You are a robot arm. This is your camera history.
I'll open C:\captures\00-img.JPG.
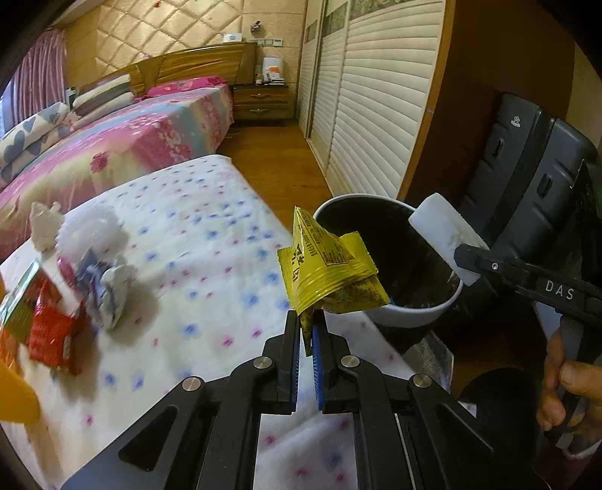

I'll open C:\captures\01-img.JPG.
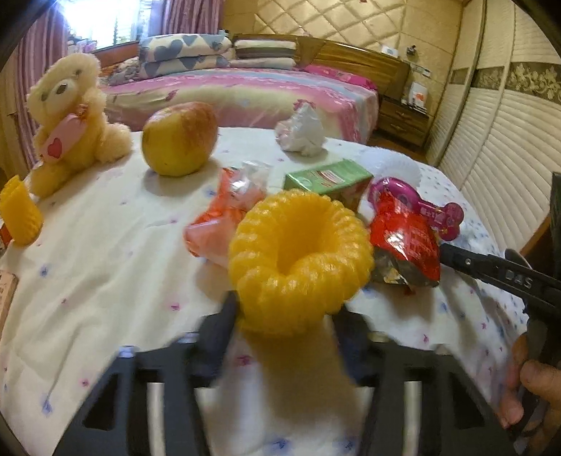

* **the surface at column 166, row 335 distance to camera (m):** 0.11
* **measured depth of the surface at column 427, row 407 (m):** 0.04
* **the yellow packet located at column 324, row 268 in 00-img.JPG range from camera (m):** 0.10
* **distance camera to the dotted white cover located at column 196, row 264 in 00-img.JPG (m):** 0.18
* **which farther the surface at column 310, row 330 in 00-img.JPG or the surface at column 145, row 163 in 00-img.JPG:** surface at column 145, row 163 in 00-img.JPG
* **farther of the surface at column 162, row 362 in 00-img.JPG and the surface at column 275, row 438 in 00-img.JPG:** surface at column 162, row 362 in 00-img.JPG
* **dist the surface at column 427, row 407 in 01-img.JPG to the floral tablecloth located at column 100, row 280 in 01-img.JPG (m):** 0.20
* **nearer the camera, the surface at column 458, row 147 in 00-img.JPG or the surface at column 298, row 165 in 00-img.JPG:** surface at column 458, row 147 in 00-img.JPG
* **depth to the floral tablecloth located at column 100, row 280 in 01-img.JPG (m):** 0.13
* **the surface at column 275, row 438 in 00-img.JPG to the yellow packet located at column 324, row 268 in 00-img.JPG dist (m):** 0.10
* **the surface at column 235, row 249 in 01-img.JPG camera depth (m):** 0.10
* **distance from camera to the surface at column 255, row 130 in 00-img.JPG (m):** 1.82
